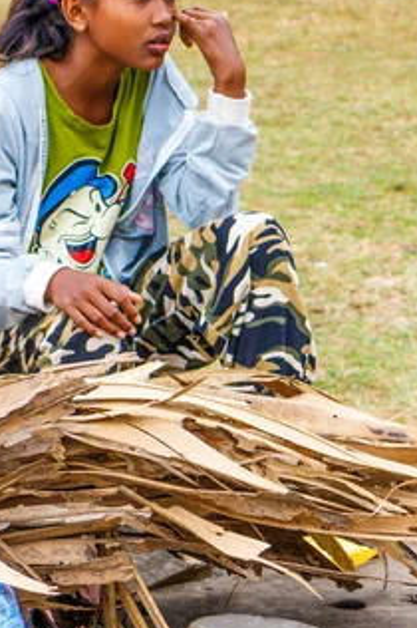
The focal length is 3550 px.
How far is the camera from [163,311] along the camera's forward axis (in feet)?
21.3

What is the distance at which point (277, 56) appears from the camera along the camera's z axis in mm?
15826

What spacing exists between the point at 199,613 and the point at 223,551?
871 mm

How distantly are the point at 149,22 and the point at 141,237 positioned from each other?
59 centimetres

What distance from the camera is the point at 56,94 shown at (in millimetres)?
6573

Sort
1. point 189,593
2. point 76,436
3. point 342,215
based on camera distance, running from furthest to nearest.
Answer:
point 342,215 → point 189,593 → point 76,436

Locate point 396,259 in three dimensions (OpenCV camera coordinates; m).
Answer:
(0.56, -0.16, 10.59)

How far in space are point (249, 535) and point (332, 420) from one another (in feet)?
0.77

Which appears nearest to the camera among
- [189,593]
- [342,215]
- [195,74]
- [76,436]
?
[76,436]

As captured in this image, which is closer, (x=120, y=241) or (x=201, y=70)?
(x=120, y=241)

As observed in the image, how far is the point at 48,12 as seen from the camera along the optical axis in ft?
21.9

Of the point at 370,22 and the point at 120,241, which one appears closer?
the point at 120,241

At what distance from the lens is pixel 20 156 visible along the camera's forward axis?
6.45m

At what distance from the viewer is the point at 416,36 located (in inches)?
652

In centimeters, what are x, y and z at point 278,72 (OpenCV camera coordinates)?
(30, -104, 1526)

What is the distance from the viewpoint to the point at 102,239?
670cm

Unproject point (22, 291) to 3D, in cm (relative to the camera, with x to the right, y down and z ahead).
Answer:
(-31, -4, 601)

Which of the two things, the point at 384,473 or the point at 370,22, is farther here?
the point at 370,22

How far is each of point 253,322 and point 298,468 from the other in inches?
32.4

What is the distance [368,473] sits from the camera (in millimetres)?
5517

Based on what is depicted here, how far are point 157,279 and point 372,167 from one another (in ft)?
19.7

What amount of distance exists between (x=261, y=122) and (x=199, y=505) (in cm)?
842

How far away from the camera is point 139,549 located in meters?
5.44
